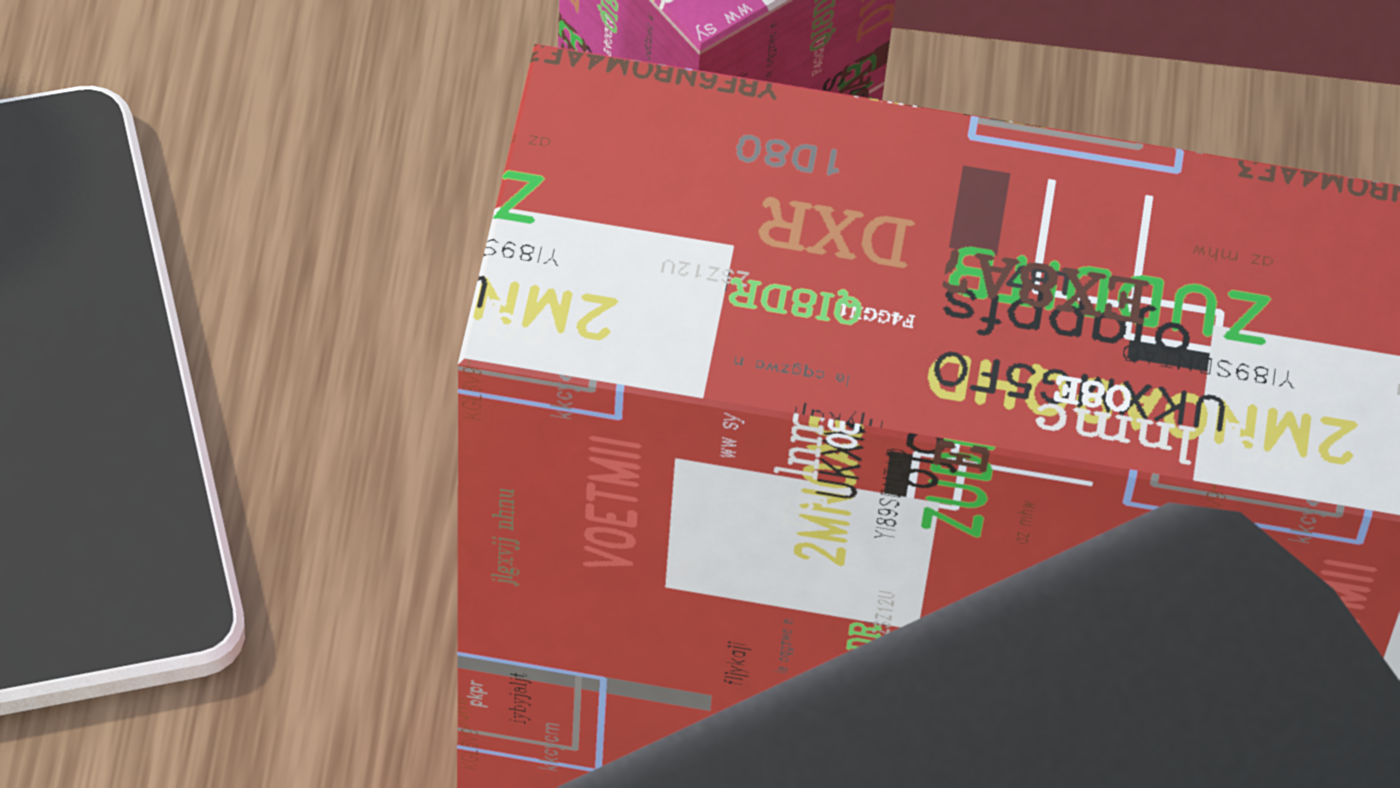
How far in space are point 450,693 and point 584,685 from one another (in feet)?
0.451

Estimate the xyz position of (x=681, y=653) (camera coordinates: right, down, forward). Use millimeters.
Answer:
(-3, 44, 778)

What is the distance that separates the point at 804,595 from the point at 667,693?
45 millimetres

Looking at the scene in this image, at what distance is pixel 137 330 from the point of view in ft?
3.149

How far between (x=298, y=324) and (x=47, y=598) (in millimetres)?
87

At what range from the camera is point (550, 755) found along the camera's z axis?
0.815 m

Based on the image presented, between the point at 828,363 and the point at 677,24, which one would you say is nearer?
the point at 828,363

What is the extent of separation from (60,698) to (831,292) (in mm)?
255

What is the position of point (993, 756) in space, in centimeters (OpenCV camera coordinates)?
(3.2, 3.9, 49.9)

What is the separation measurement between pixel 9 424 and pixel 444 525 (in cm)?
9.1

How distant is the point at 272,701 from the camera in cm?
92.3

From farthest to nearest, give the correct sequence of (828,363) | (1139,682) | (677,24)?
(677,24) → (828,363) → (1139,682)

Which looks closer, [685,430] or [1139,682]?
[1139,682]

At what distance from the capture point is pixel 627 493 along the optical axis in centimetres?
73.8

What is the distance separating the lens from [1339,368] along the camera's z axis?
721 mm

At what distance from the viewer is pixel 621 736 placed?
0.805 metres

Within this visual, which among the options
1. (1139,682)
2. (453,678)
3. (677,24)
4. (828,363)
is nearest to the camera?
(1139,682)

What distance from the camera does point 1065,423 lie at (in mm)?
713

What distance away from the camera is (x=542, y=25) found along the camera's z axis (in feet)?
3.339

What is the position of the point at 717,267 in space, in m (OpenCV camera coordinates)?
(0.003, -0.020, 0.726)

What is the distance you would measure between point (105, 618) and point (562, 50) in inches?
8.80

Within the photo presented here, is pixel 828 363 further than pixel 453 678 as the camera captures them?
No

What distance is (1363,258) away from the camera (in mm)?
732
